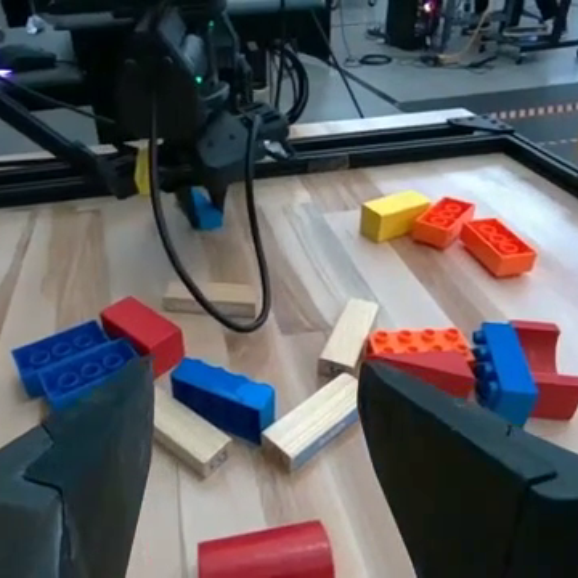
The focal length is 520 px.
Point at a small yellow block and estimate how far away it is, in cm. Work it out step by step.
Position in the image: (390, 214)
Edge pixels: (362, 225), (428, 206)
Size in pixels = sqrt((428 - 362)**2 + (225 - 206)**2) = 69 px
Real size ~ 6.6 cm
Depth = focal length * real size / size in pixels = 520 * 6.6 / 69 = 49.7 cm
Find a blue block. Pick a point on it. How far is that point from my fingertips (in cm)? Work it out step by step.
Where the fingertips would meet: at (266, 380), depth ~ 10.9 cm
Blue block: at (230, 400), depth ~ 31.2 cm
Ahead = object depth - fingertip depth = 31.2 - 10.9 = 20.3 cm
Right of the fingertips ~ -0.2 cm
Down from the fingertips ~ 4.6 cm
Straight-line distance = sqrt(ahead**2 + right**2 + down**2) = sqrt(20.3**2 + (-0.2)**2 + 4.6**2) = 20.8 cm
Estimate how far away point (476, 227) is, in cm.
48.4
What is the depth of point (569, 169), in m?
0.57
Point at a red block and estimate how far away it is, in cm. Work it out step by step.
Position in the image: (280, 553)
Edge pixels: (198, 549), (329, 549)
Size in pixels = 329 - 198 = 131 px
Real size ~ 6.1 cm
Depth = focal length * real size / size in pixels = 520 * 6.1 / 131 = 24.2 cm
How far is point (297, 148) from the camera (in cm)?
68.3
